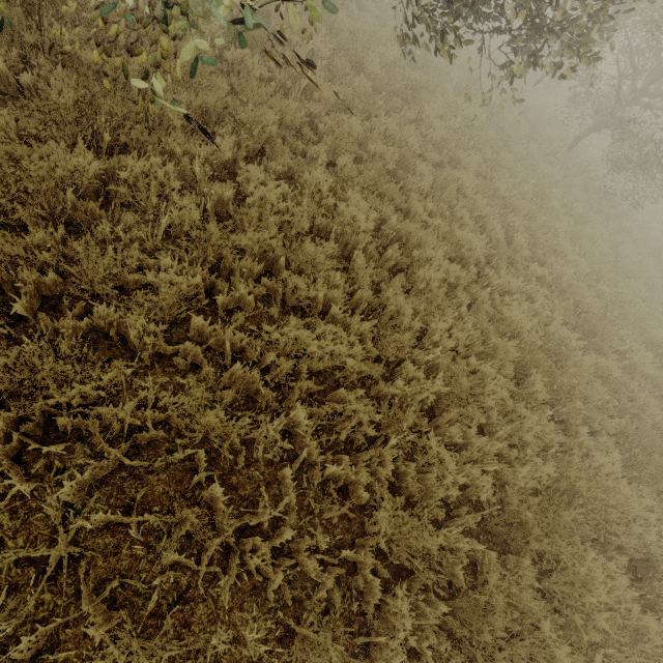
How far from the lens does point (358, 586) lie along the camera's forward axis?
279 centimetres

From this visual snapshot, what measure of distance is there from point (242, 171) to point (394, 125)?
175 inches

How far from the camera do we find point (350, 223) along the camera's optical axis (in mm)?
4789

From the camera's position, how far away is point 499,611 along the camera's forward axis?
2691 mm

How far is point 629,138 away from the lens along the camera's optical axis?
37.8ft

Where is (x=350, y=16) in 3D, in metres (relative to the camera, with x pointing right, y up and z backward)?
(0.61, 10.02, -10.53)

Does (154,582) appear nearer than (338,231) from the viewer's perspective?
Yes

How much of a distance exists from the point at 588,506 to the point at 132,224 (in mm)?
6058

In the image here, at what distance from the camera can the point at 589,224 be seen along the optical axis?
34.8 ft

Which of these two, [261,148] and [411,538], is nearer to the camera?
[411,538]

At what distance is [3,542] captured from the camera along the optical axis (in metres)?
2.10

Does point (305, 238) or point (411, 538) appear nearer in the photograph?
point (411, 538)

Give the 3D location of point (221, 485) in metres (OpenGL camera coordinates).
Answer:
(-0.93, -1.29, -2.79)

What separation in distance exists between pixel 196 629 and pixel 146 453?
4.16 feet

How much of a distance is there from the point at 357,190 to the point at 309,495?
14.1 ft

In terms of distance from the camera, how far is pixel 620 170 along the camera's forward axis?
1201 cm

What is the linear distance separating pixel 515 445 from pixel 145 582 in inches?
174

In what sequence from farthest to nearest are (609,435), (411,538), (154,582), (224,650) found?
(609,435) > (411,538) > (224,650) > (154,582)

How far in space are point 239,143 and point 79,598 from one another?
535cm

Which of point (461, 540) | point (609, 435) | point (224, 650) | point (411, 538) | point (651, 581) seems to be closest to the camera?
point (224, 650)

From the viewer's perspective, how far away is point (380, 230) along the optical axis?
5.56 meters

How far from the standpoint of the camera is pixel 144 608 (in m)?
2.23

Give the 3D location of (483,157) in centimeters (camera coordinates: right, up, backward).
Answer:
(441, 505, -964)
